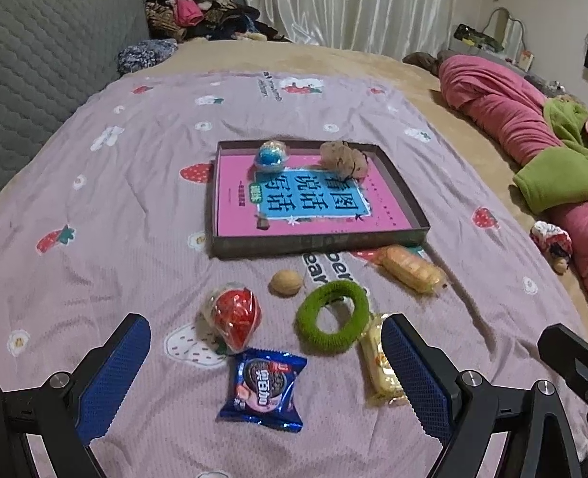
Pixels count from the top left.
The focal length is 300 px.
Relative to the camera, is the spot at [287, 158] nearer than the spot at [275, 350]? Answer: nope
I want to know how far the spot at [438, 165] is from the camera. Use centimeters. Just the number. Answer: 58.3
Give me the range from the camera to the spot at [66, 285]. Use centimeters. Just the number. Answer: 27.4
